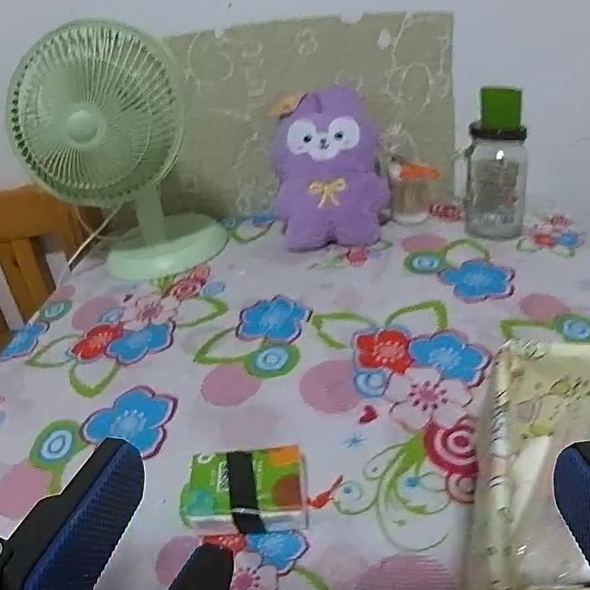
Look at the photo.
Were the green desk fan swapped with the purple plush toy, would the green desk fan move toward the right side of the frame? Yes.
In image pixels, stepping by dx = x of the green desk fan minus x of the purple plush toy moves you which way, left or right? Left.
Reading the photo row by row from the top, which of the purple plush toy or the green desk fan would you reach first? The green desk fan.
